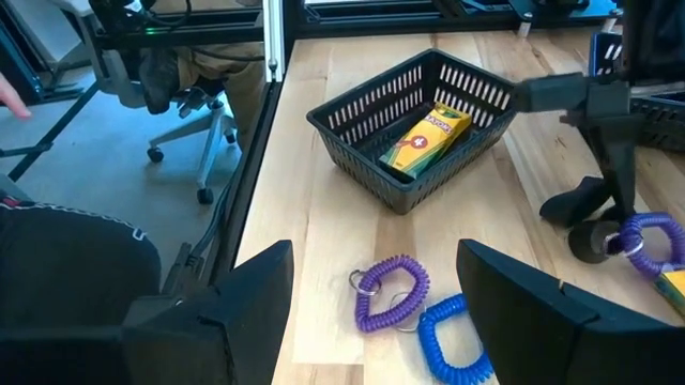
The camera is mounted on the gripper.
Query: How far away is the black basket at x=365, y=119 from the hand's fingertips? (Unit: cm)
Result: 22.6 cm
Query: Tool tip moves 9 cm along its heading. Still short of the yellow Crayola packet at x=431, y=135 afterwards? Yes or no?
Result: yes
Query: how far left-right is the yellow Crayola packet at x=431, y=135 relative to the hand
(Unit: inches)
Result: 2.4 in right
